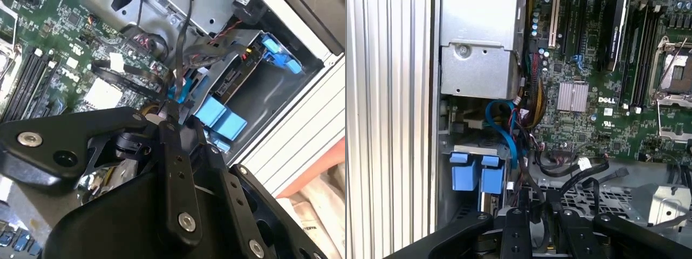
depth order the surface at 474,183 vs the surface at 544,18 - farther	the surface at 544,18
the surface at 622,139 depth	34cm
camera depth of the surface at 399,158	39cm
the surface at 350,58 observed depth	36cm
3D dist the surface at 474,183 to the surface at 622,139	25cm
